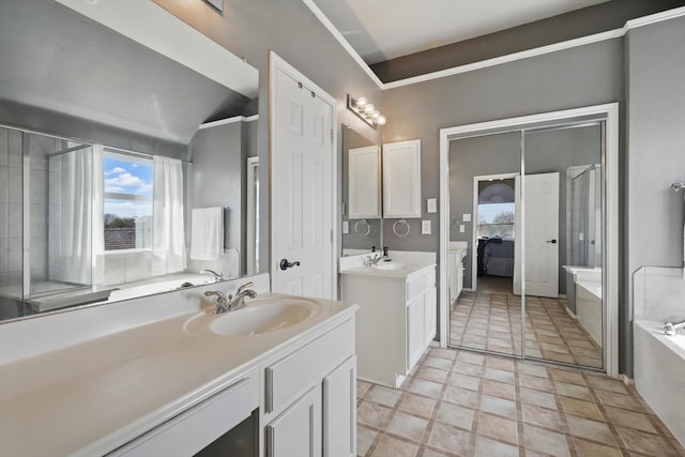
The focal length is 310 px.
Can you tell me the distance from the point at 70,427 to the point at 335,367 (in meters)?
0.86

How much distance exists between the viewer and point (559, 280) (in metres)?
2.83

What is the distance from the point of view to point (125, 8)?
3.59 feet

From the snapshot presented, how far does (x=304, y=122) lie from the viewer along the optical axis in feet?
6.64

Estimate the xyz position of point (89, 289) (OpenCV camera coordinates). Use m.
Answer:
(-0.82, 0.20, 1.00)

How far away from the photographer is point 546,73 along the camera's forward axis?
2639 millimetres

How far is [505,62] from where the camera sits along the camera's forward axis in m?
2.77

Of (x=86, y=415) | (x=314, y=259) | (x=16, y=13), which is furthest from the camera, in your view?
(x=314, y=259)

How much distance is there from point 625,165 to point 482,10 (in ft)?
5.56

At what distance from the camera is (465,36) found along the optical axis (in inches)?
118

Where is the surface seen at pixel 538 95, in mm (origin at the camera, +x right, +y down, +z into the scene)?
(1703, -1151, 2672)

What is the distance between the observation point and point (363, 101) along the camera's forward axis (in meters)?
2.71

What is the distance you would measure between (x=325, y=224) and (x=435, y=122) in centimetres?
166

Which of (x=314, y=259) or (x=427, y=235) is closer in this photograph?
(x=314, y=259)

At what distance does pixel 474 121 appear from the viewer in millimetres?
2902

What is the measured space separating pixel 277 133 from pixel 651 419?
2.84m

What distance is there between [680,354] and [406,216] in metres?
2.04

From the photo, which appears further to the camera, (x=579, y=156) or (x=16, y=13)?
(x=579, y=156)

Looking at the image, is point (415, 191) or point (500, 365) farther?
point (415, 191)

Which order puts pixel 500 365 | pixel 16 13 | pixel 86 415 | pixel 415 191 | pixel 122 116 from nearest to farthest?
pixel 86 415, pixel 16 13, pixel 122 116, pixel 500 365, pixel 415 191

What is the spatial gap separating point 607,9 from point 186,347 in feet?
12.6

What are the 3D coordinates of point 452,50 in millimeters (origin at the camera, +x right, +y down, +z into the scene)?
(1112, -1802, 3125)

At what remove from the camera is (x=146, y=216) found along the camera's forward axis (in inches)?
45.8
